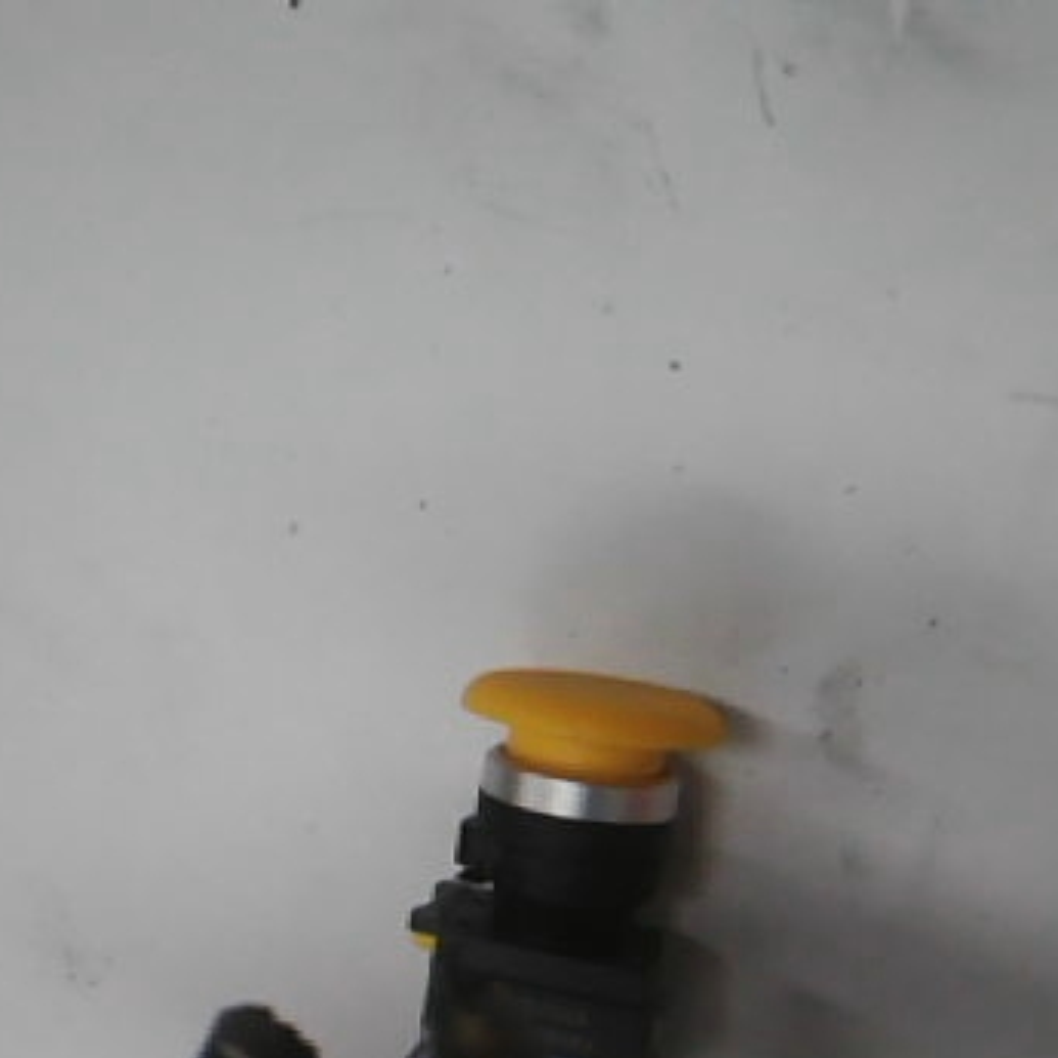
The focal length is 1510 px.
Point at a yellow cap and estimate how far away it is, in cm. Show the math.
Position in the image: (587, 728)
Edge pixels: (471, 711), (711, 745)
Apparent size = sqrt((711 - 471)**2 + (745 - 711)**2) = 242 px
Actual size ~ 3.5 cm
Distance = focal length * actual size / apparent size = 1510 * 3.5 / 242 = 21.8 cm
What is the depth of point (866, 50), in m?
0.219
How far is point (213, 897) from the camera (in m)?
0.253
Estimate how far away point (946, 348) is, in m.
0.220
